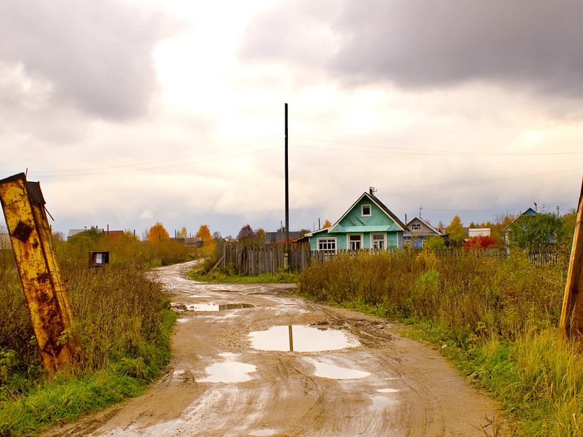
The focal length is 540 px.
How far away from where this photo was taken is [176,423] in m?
5.64

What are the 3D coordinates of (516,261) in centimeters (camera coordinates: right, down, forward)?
(553, 106, 1311)

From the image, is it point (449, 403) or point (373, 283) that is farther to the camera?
point (373, 283)

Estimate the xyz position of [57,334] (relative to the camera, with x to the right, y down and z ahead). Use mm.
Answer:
(-3086, 1537, 7165)

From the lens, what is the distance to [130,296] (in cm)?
1089

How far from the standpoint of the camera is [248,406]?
621cm

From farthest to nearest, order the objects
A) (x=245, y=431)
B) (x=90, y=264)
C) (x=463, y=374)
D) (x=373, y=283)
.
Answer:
1. (x=90, y=264)
2. (x=373, y=283)
3. (x=463, y=374)
4. (x=245, y=431)

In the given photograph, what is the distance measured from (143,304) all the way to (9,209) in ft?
14.1

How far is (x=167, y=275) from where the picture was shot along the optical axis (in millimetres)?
35954

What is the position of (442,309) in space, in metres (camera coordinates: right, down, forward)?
(3.25, 1.97, 11.47)

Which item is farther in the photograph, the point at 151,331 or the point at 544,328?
the point at 151,331

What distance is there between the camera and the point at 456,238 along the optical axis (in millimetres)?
78901

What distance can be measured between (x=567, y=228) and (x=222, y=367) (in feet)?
119

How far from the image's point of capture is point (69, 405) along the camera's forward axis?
5.99 meters

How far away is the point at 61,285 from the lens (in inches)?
291

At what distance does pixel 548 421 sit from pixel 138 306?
751 centimetres

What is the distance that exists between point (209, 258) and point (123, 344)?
27.6 meters

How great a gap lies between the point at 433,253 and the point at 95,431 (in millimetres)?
18571

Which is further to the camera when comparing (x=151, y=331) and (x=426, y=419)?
(x=151, y=331)

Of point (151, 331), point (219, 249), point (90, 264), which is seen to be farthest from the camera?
point (219, 249)

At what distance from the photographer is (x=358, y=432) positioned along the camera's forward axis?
5257 millimetres

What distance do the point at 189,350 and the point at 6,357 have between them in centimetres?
342

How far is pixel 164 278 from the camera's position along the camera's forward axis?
107ft
